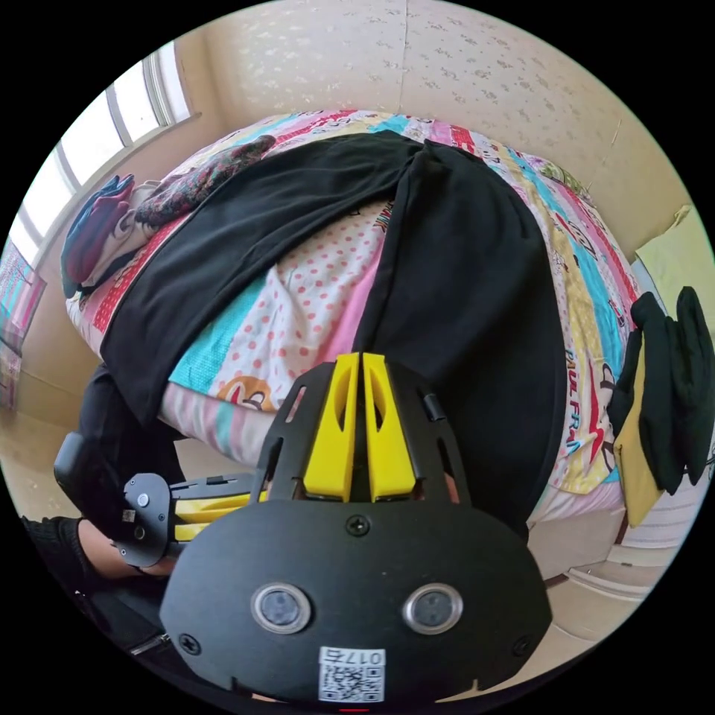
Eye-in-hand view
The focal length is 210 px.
So how far away from us is pixel (290, 212) in this picture? I need it in inches. -> around 9.4 inches
So how far away from us is pixel (515, 420) in this picture? I need it in inches. -> around 6.1 inches
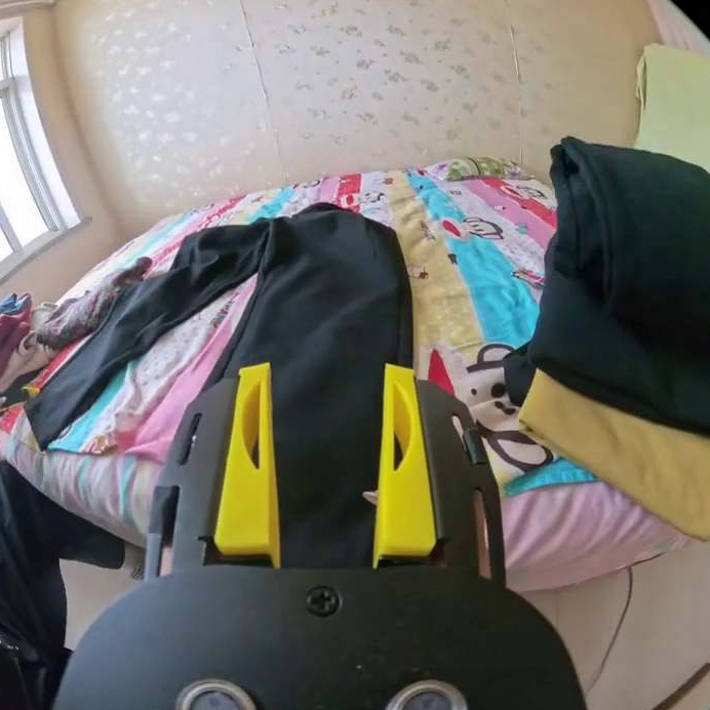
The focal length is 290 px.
So how far away from us is pixel (440, 531) in this picture? I need it in inches. -> around 2.4 inches
So how far away from us is pixel (306, 310) in this picture? I need it in inches. -> around 16.4 inches
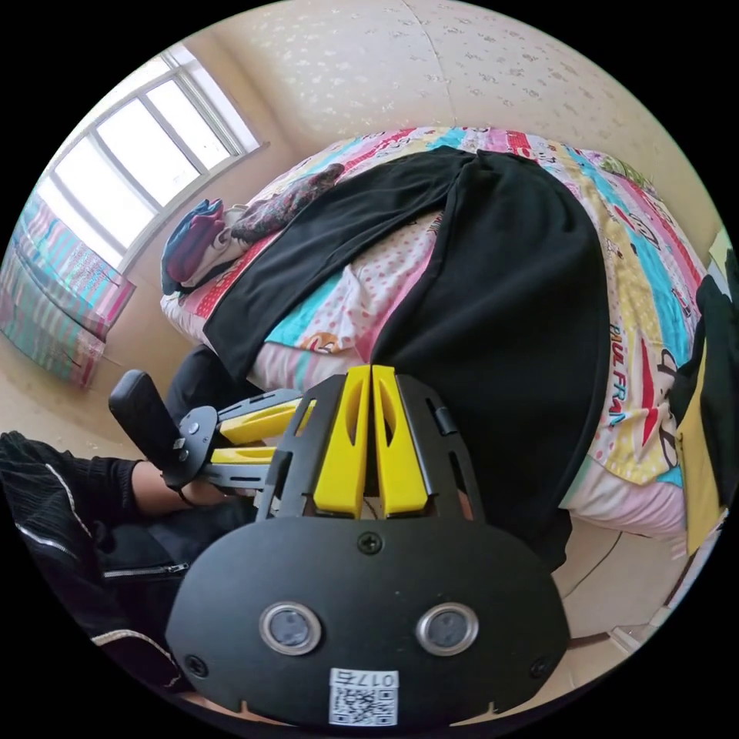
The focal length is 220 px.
So how far away from us is pixel (486, 358) in this picture? I need it in inches. -> around 7.4 inches
So how far away from us is pixel (285, 192) in this picture? I need it in inches. -> around 17.4 inches
